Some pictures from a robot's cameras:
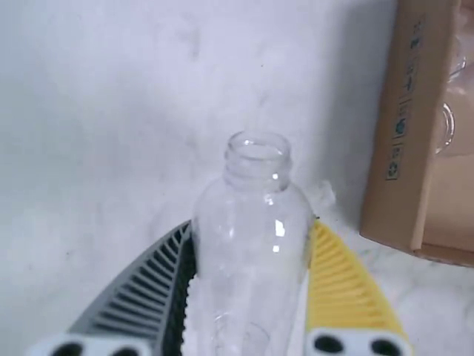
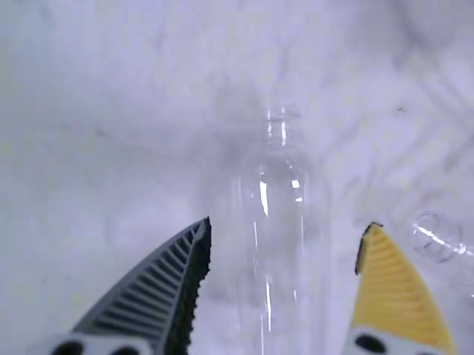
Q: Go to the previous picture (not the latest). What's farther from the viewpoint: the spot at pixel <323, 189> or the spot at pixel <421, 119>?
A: the spot at pixel <323, 189>
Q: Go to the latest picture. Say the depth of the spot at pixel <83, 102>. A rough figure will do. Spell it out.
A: fifteen centimetres
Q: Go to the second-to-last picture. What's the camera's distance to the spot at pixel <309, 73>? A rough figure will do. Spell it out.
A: twenty centimetres
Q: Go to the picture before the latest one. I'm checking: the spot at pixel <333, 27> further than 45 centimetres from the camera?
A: no
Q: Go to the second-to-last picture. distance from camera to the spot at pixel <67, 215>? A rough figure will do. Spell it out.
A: nineteen centimetres
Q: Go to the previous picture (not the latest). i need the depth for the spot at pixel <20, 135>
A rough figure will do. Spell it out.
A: nineteen centimetres
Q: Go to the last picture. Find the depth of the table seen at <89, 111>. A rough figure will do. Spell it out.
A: fifteen centimetres
